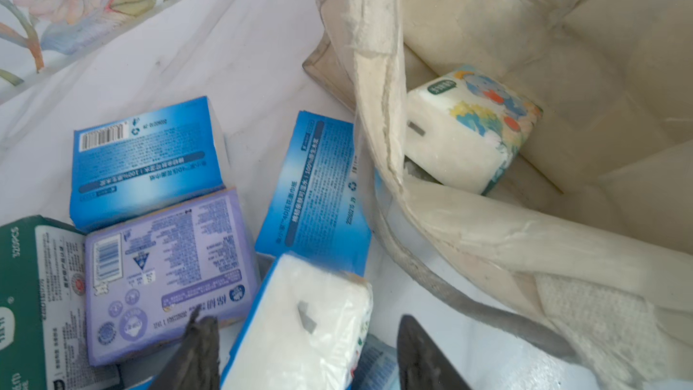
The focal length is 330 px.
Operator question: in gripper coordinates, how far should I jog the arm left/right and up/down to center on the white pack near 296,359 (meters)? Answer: Left: 0.006 meters, down: 0.082 meters.
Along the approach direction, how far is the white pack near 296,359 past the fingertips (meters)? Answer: 0.044 meters.
